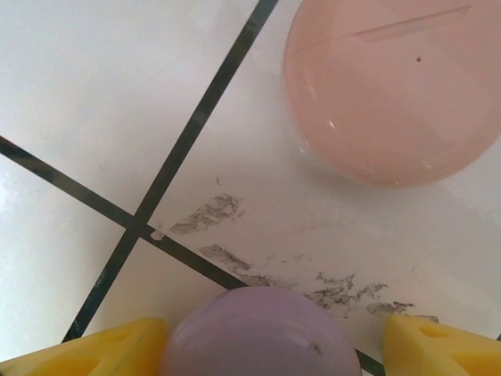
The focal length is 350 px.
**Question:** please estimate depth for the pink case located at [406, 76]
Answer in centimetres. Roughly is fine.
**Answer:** 7 centimetres

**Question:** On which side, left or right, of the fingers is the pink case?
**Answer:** Right

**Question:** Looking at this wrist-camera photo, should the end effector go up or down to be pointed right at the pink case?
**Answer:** Up

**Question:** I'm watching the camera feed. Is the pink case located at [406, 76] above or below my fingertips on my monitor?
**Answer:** Above

